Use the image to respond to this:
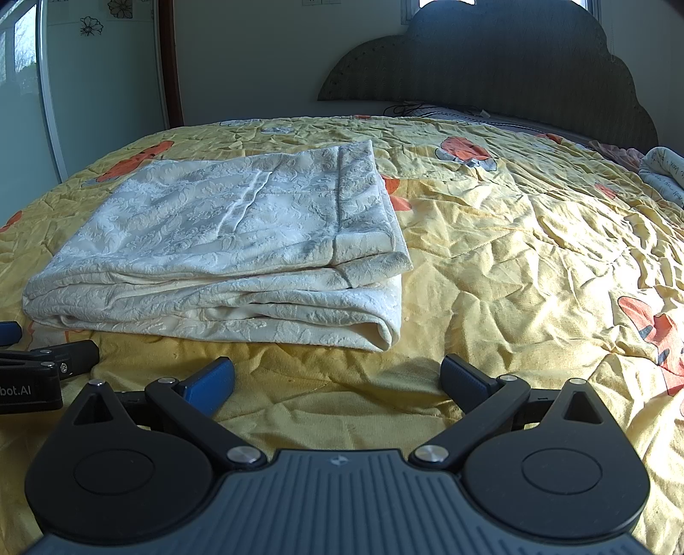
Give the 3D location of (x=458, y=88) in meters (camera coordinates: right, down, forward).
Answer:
(0.580, -0.936, 1.245)

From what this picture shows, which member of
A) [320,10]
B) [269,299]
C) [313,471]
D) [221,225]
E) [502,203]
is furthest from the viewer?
[320,10]

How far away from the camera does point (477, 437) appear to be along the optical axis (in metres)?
0.06

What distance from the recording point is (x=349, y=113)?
1.38 m

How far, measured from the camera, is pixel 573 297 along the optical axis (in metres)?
0.18

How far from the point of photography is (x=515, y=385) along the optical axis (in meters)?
0.08

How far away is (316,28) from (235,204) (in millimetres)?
1477

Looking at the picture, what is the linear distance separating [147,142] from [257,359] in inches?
27.99

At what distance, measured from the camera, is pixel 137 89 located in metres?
1.06

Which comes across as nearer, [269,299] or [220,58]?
[269,299]

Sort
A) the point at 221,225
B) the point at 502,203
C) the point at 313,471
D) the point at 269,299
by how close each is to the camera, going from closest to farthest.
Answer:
the point at 313,471 → the point at 269,299 → the point at 221,225 → the point at 502,203

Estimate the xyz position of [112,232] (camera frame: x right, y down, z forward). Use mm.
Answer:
(-183, -42, 213)

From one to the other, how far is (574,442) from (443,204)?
0.883ft

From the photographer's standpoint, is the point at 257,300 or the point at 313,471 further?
the point at 257,300

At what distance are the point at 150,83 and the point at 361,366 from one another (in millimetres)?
1718

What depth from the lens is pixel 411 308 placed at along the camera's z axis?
18.0 cm

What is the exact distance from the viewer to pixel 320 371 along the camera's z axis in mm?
153

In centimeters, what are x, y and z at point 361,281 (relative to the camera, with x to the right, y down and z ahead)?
(1.3, -0.2, 16.4)

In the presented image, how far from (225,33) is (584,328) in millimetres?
1779

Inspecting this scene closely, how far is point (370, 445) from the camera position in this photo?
0.12 m

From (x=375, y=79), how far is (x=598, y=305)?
1458 millimetres

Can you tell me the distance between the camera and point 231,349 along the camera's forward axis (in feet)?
0.53

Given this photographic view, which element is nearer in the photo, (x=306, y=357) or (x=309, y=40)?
(x=306, y=357)
